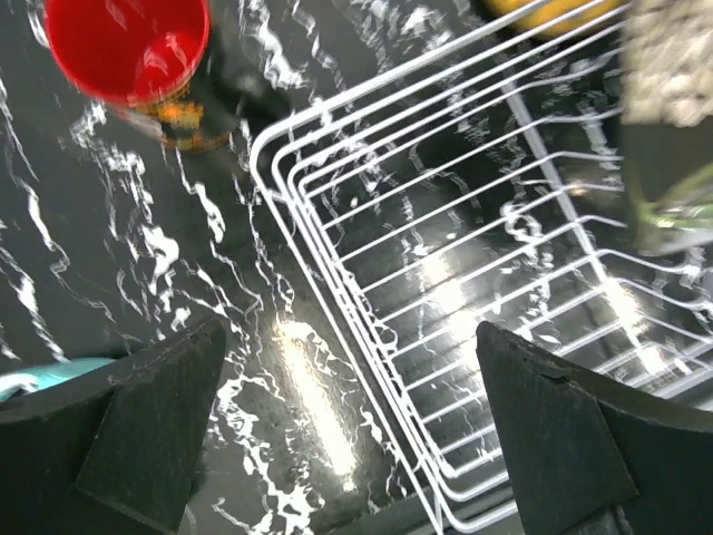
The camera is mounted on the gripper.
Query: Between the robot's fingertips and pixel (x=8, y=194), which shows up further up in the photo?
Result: In the photo, pixel (x=8, y=194) appears further up.
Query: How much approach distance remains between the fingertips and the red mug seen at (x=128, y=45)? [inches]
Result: Looks like 10.7 inches.
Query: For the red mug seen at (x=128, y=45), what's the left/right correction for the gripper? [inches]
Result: My estimate is 7.1 inches left.
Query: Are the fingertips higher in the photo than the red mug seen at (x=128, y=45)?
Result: No.
